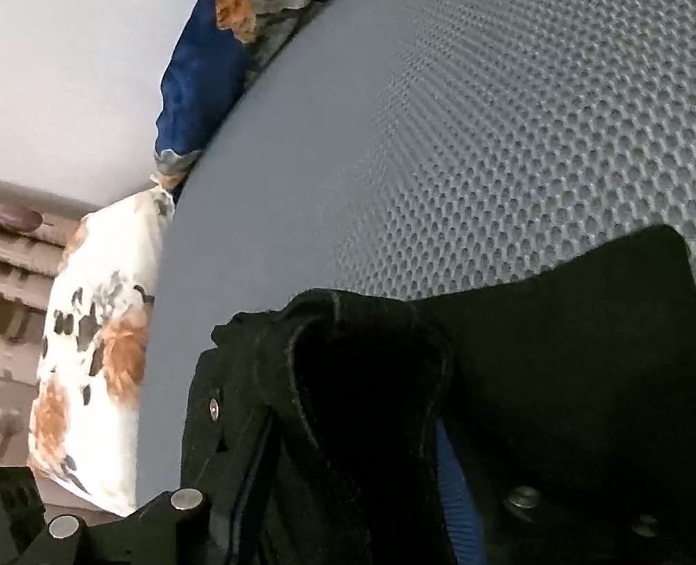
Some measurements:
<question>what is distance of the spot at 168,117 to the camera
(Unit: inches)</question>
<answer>21.6 in.</answer>
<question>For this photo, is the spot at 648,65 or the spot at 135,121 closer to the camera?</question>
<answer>The spot at 648,65.</answer>
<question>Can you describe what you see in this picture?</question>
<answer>A rumpled black garment lies on a grey textured surface, with floral-patterned fabric items beyond its edge and parts of a dark gripper at the bottom left.</answer>
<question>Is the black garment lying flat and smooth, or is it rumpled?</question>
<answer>The black garment is rumpled.</answer>
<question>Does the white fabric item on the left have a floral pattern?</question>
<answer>Yes, it does.</answer>
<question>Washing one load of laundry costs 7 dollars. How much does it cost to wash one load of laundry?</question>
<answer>Washing one load costs 7 dollars.</answer>
